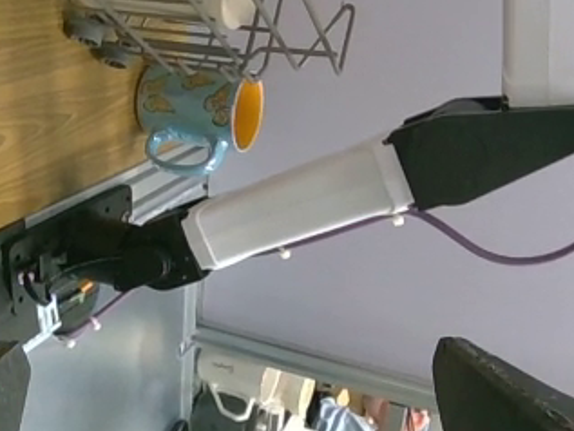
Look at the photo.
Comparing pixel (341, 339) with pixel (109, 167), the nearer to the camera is pixel (109, 167).
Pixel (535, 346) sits 0.888 metres from the camera.
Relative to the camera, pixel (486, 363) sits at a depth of 0.124 metres.
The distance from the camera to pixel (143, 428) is 0.929 metres.
